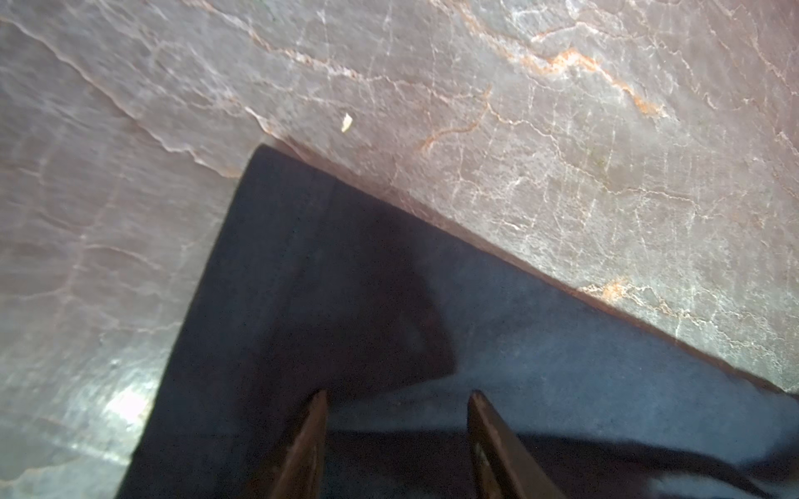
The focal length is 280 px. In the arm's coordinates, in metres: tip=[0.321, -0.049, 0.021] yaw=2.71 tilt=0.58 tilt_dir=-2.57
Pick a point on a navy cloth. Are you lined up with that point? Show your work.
Navy cloth: at (348, 300)
Where the gripper would land: (382, 391)
Error right in the picture ≈ -0.013 m
Error up in the picture ≈ 0.034 m
Picture right, in the arm's axes = (cos(yaw), sin(yaw)) = (cos(2.71), sin(2.71)) = (-0.908, 0.418)
Picture up, in the arm's axes = (-sin(yaw), cos(yaw)) = (-0.418, -0.908)
Move = error right × picture right + error up × picture up = -0.013 × (-0.908, 0.418) + 0.034 × (-0.418, -0.908) = (-0.002, -0.036) m
New position = tip + move = (0.321, -0.049) + (-0.002, -0.036) = (0.319, -0.085) m
Distance to move = √((-0.002)² + (-0.036)²) = 0.036 m
Lined up (within 0.02 m)? 0.036 ≥ 0.02, so no
